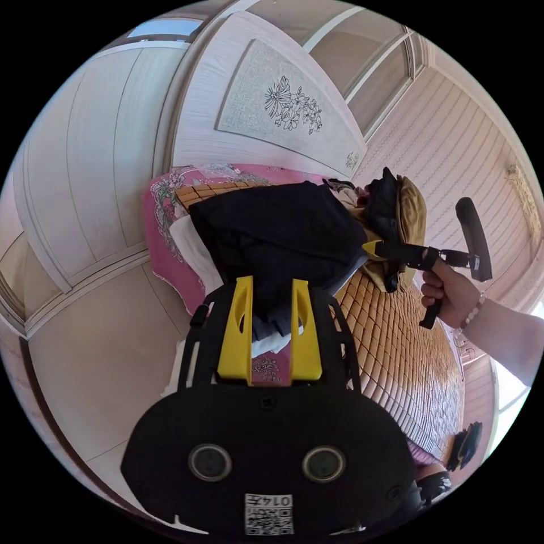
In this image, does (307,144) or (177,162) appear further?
(307,144)

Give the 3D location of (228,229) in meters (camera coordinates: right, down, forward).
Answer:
(-0.066, -0.069, 0.221)

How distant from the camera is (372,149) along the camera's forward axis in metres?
1.246

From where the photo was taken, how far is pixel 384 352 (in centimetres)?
31.4

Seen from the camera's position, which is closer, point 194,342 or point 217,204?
point 194,342

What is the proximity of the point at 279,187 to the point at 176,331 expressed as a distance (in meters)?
0.677

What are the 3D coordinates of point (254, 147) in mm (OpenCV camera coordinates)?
(-78, -516, 509)

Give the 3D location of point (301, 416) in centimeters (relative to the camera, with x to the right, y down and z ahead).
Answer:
(0.9, 4.7, 4.1)

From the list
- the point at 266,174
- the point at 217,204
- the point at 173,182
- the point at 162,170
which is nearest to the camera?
the point at 217,204

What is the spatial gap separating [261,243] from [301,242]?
70 mm

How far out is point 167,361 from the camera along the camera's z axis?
51.7 cm

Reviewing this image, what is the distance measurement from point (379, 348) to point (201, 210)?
1.552 ft

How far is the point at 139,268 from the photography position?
668 millimetres

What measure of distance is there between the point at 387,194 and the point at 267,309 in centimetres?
52.9

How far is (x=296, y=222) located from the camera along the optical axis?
280 millimetres

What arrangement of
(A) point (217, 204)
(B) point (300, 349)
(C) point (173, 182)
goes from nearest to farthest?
(B) point (300, 349) < (A) point (217, 204) < (C) point (173, 182)

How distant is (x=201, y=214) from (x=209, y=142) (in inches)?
14.44

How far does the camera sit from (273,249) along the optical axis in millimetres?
235

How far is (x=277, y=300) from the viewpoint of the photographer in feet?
0.637

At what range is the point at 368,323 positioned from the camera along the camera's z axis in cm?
34.1

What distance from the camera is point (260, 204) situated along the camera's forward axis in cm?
27.0

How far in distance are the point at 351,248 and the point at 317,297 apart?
0.251m
